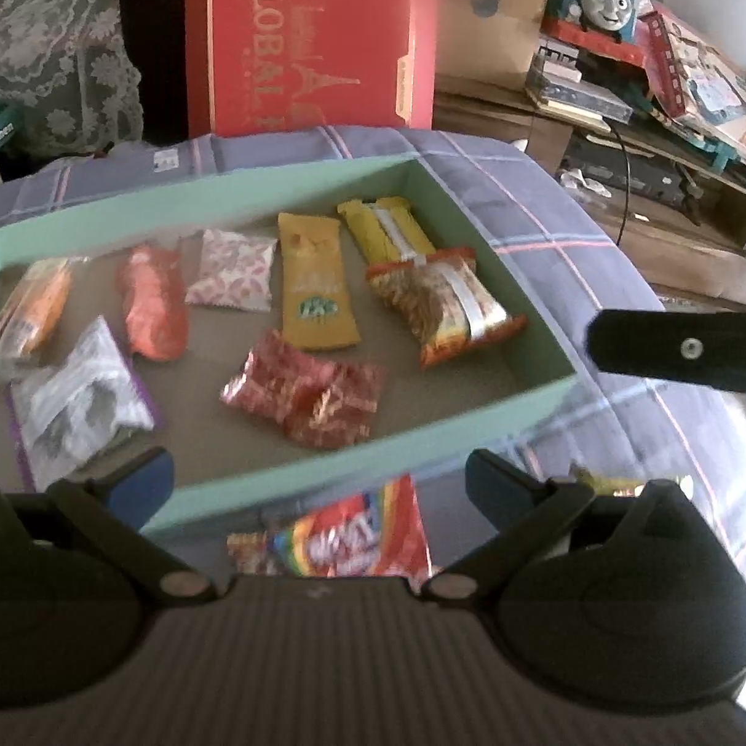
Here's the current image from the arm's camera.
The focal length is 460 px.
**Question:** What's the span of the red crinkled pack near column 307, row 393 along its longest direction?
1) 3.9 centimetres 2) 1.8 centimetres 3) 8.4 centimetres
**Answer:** 3)

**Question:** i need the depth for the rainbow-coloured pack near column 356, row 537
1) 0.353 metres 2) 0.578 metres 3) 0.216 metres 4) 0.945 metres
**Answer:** 3)

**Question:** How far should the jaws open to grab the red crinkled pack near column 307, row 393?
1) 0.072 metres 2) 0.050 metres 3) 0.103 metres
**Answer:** 2)

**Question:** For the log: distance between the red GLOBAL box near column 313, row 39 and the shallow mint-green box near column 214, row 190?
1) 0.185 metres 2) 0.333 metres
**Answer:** 2)

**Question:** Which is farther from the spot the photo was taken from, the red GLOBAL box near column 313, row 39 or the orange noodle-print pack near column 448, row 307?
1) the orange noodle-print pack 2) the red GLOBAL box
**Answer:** 2)

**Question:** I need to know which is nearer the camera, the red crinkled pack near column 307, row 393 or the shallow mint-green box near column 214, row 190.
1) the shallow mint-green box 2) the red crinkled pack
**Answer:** 2)

